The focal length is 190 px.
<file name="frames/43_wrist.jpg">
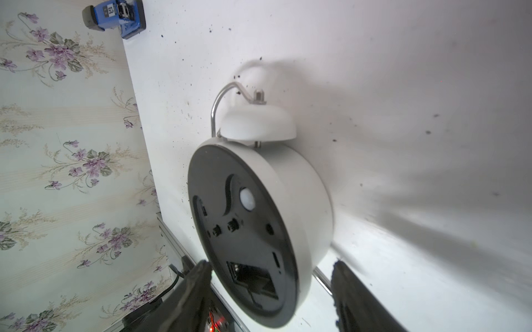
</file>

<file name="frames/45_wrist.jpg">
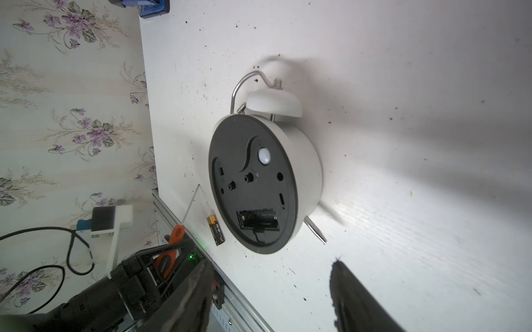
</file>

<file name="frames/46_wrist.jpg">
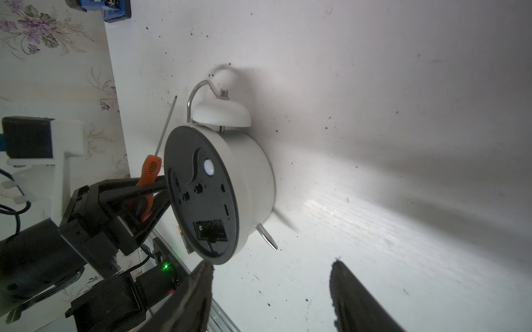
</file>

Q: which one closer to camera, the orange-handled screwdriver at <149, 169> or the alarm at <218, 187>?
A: The alarm
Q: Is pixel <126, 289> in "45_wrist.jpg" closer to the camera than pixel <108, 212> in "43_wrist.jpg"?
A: Yes
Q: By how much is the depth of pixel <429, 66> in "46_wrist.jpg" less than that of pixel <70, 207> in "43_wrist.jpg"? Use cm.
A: 35.9 cm
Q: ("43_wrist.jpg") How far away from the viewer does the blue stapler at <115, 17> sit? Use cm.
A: 27.7 cm
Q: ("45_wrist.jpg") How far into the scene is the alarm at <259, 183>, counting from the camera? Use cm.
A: 15.6 cm
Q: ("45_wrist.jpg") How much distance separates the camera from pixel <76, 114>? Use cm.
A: 44.5 cm
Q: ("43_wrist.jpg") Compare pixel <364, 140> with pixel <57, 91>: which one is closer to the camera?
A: Pixel <364, 140>
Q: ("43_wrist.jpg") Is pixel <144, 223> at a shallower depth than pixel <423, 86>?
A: No
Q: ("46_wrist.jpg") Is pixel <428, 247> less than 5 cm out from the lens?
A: No
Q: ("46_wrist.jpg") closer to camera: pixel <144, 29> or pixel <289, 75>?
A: Pixel <289, 75>
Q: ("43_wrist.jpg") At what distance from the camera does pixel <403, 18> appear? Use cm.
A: 8.0 cm
